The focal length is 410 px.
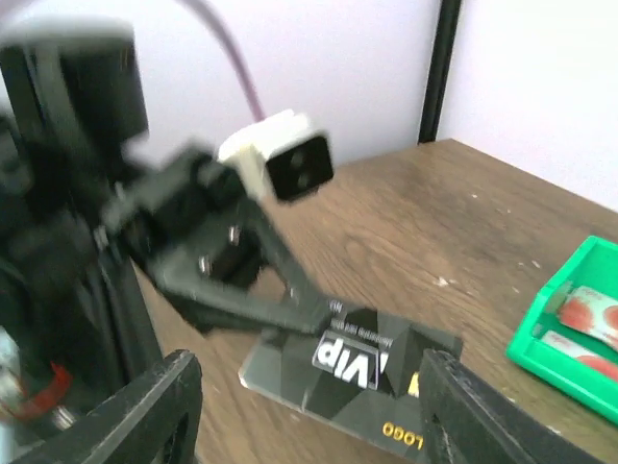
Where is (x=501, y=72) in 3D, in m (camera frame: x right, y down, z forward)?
(0.362, -0.300, 0.759)

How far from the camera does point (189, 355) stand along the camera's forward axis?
3.46 inches

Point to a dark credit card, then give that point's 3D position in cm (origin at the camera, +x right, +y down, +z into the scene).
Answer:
[347, 360], at (1.7, 5.5, 17.6)

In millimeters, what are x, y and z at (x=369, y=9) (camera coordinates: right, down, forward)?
(109, -402, 729)

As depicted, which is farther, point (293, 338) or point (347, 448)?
point (347, 448)

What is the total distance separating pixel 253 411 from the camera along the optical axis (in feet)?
1.18

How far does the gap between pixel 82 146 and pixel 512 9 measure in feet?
2.51

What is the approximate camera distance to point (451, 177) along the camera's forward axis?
742 millimetres

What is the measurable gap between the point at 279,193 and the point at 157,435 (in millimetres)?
191

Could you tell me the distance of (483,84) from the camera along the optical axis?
2.629ft

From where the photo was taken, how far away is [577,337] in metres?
0.43

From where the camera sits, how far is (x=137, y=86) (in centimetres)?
22.9

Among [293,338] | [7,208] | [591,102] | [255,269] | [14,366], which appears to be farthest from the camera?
[591,102]

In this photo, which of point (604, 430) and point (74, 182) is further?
point (604, 430)

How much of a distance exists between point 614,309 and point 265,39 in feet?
2.00

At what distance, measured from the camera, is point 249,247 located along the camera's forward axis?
0.21 metres

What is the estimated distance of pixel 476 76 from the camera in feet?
2.65

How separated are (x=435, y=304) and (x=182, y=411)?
0.43 m
